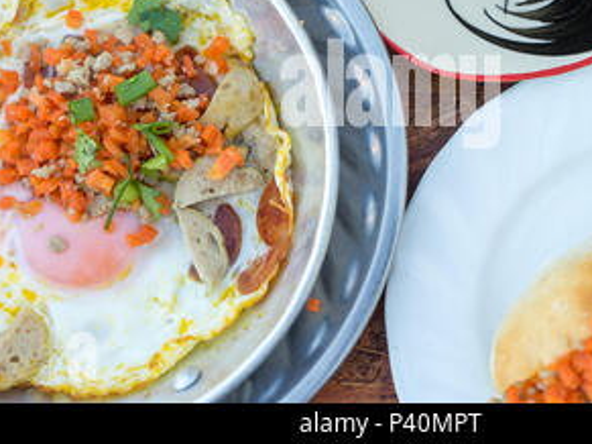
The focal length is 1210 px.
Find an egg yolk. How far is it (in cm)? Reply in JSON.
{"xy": [76, 245], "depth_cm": 44.8}
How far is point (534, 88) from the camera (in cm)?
44.2
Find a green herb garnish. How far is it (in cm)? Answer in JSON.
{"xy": [133, 194], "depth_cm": 44.3}
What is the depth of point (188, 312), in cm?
44.5
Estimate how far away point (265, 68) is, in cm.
45.8
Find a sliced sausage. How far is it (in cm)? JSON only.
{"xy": [204, 245], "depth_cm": 43.9}
